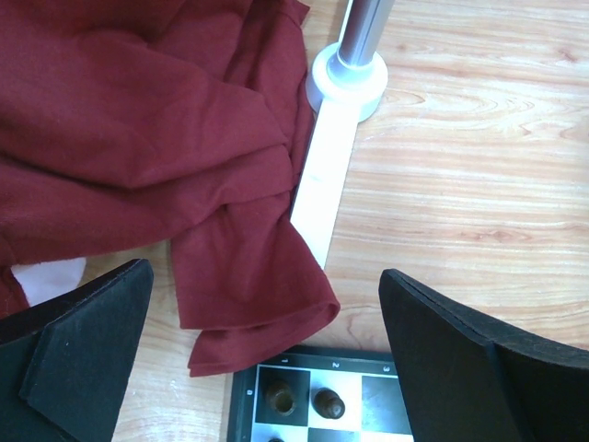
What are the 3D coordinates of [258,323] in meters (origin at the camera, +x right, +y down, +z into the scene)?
(-0.020, 0.056, 0.217)

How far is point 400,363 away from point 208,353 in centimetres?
13.9

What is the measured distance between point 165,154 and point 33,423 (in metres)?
0.16

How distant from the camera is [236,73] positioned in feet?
0.98

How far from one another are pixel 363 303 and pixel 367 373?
4.8 cm

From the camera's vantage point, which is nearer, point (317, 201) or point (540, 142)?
point (317, 201)

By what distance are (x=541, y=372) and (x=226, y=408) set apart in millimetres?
219

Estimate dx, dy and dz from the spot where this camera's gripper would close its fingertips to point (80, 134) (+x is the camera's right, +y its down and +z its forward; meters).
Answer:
(-0.079, -0.056, 0.012)

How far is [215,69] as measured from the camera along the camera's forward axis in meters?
0.28

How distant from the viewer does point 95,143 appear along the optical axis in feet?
0.56

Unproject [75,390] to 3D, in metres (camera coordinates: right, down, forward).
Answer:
(-0.051, 0.040, 0.088)

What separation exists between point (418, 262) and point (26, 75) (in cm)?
25.5

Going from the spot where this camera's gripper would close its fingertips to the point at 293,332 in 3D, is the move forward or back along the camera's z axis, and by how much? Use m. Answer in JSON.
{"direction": "forward", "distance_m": 0.079}

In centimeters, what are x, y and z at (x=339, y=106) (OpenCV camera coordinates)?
(3.2, -8.3, 29.1)

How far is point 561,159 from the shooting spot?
33.1 centimetres

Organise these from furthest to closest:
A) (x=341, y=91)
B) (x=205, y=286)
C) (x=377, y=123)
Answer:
(x=377, y=123) → (x=341, y=91) → (x=205, y=286)

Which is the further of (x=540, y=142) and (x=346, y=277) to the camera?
(x=540, y=142)

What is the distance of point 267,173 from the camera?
0.849 ft

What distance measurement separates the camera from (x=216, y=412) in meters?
0.24

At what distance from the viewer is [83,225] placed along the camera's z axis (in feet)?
0.48

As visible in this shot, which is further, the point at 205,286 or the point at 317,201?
the point at 317,201

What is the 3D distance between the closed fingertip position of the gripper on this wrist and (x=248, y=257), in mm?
99

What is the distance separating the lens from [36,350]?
7.2cm

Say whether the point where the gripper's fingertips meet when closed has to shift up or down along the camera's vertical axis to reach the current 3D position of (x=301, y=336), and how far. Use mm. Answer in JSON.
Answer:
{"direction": "down", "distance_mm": 48}

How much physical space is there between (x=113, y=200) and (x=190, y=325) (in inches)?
3.36

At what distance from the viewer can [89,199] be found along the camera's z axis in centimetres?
16.2

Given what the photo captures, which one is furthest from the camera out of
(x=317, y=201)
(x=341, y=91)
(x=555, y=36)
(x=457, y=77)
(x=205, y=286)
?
(x=555, y=36)
